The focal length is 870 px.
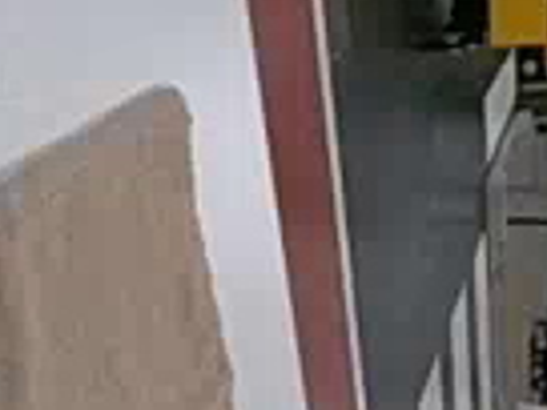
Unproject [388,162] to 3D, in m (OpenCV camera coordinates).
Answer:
(0.548, -0.197, 4.144)

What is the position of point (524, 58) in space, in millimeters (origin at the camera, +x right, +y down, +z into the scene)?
(2524, -1466, 8711)

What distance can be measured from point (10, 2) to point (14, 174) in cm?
8.1

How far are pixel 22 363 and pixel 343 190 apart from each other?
10.227 feet

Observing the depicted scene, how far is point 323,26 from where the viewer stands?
3249 mm

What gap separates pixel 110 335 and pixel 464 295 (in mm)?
5715

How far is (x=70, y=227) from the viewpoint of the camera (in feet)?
1.431

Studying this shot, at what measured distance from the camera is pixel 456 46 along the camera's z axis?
4881 mm

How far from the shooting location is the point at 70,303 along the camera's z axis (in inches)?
17.15

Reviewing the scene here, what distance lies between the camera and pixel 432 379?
501.6 centimetres

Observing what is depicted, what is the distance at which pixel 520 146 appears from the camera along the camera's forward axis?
8.212 m

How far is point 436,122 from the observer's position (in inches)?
200.10

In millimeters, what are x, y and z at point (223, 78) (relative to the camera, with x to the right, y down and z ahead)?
(-33, -85, 592)

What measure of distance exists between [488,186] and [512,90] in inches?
68.20

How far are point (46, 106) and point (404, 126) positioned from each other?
4066 mm

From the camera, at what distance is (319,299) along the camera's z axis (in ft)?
10.534

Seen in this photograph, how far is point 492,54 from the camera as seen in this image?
7065mm
